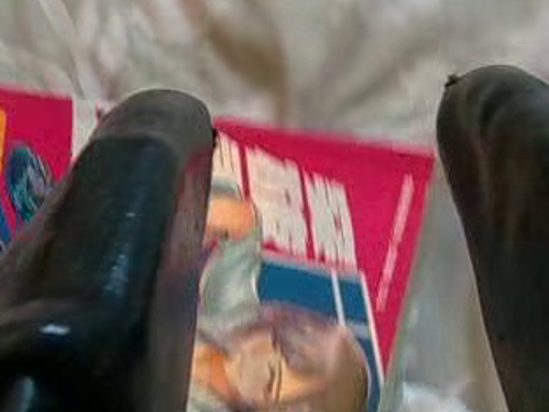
| true distance the surface at (x=380, y=409) to the surface at (x=440, y=243) (cm) | 6.5 |
| estimated depth of the surface at (x=81, y=161) (cm) | 7.4 |
| the surface at (x=157, y=78) camera depth (cm) | 31.6 |
| farthest of the surface at (x=152, y=55) and the surface at (x=380, y=409) | surface at (x=152, y=55) |
| which nearer the surface at (x=76, y=34) vs the surface at (x=440, y=243) | surface at (x=440, y=243) |
